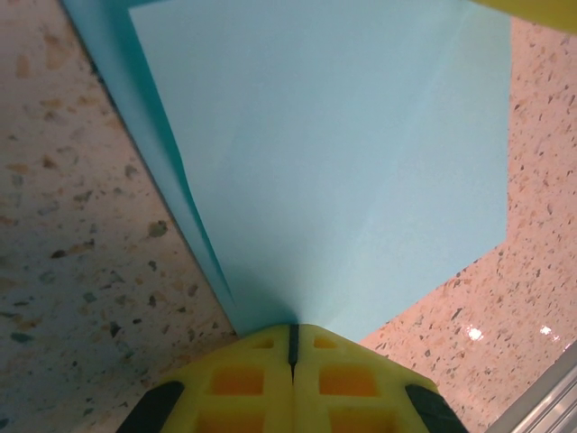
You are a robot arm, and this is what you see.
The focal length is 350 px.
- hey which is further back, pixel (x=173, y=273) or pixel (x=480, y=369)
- Pixel (x=480, y=369) sits farther back.
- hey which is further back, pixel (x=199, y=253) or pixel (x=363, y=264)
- Pixel (x=363, y=264) sits farther back.
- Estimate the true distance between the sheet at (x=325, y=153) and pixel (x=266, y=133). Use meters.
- Roughly 0.015 metres.
